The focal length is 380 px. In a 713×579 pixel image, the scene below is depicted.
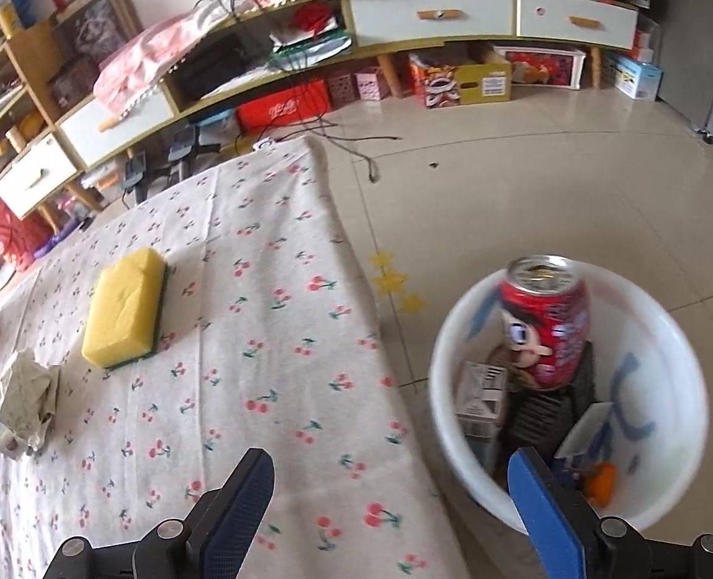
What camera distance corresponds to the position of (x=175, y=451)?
193 mm

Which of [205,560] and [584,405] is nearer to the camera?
[205,560]

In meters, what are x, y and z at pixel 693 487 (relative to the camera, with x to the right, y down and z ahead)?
(0.487, 0.262, 0.318)

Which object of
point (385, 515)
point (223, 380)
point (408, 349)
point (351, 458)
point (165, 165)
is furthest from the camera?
point (165, 165)

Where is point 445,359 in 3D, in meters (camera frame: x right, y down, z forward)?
(0.050, 0.039, 0.203)

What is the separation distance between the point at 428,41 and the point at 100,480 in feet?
3.823

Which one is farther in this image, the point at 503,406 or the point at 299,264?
the point at 299,264

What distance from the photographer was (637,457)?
0.204m

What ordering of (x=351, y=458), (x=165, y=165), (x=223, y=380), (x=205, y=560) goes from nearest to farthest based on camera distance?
(x=205, y=560) → (x=351, y=458) → (x=223, y=380) → (x=165, y=165)

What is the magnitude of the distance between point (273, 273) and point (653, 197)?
2.886 ft

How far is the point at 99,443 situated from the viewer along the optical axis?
20.8cm

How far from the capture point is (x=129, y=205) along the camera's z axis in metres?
0.975

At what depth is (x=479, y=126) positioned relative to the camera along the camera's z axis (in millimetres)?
909

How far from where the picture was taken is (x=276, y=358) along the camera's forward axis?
0.219 m

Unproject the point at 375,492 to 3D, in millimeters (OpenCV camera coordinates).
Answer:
(8, 98, 163)

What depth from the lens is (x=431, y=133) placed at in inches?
35.97

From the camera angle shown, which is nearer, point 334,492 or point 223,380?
point 334,492

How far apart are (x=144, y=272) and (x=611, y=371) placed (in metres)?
0.383

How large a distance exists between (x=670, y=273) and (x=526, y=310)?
0.610m

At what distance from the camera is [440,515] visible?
15.1cm

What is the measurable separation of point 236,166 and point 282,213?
0.351ft

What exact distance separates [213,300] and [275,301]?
0.049 meters

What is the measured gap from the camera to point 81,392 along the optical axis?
24.1 centimetres
